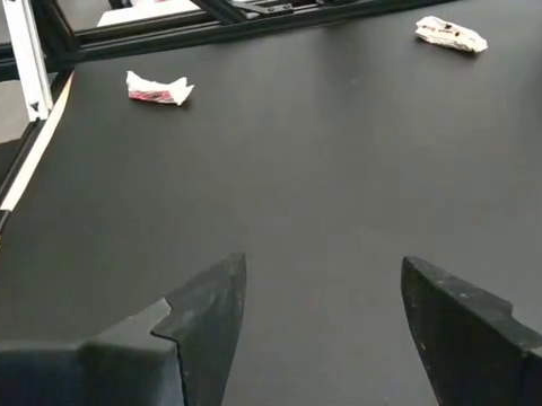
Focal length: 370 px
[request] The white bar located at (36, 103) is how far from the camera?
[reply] Roughly 0.401 m.
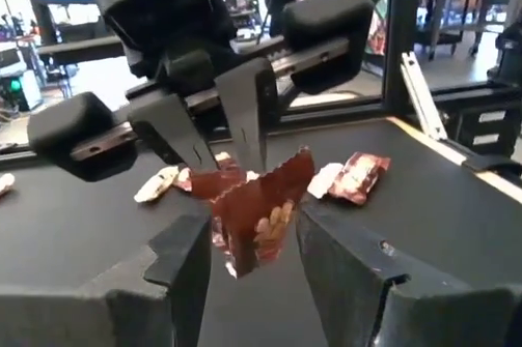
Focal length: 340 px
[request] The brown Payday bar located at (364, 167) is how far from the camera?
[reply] Roughly 0.386 m.
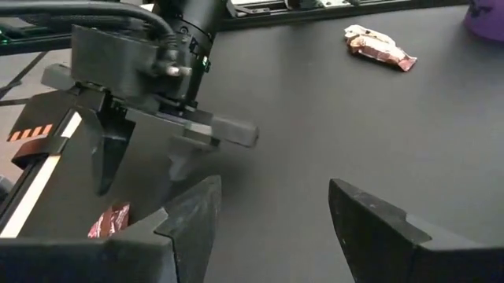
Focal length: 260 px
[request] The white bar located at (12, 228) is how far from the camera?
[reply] Roughly 0.236 m.
